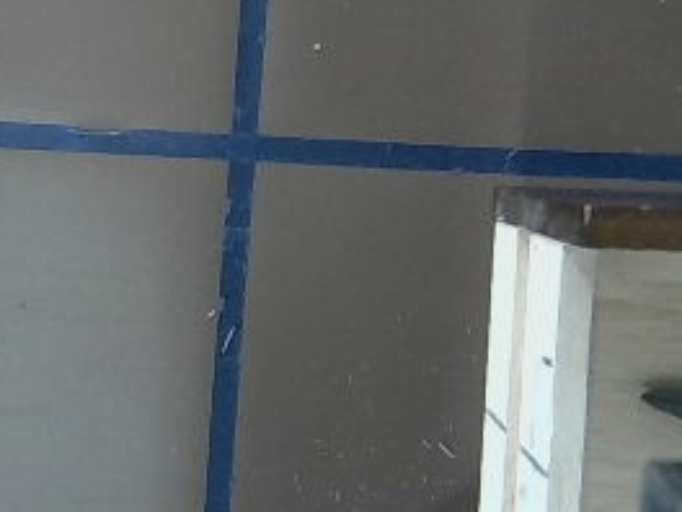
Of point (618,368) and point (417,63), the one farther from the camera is point (417,63).
